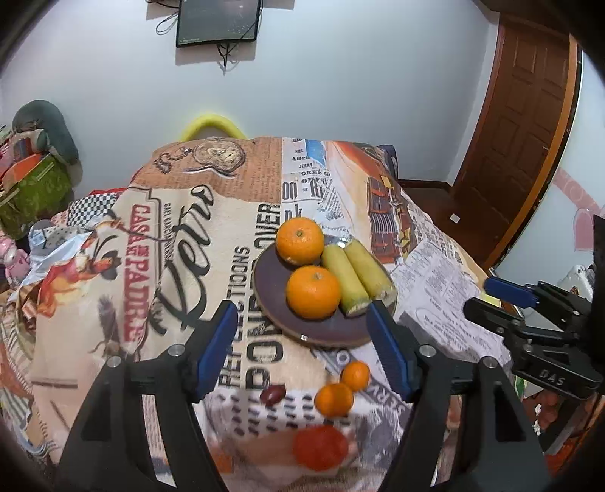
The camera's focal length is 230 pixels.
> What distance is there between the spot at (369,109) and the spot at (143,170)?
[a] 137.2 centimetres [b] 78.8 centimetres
a
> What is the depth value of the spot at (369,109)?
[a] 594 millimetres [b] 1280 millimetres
b
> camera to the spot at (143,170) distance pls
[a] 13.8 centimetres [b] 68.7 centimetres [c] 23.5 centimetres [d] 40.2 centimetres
d
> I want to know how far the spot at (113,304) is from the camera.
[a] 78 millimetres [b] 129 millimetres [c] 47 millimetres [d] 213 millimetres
d
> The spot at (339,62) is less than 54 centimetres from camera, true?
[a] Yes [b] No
b
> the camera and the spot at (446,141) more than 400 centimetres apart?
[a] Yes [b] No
b
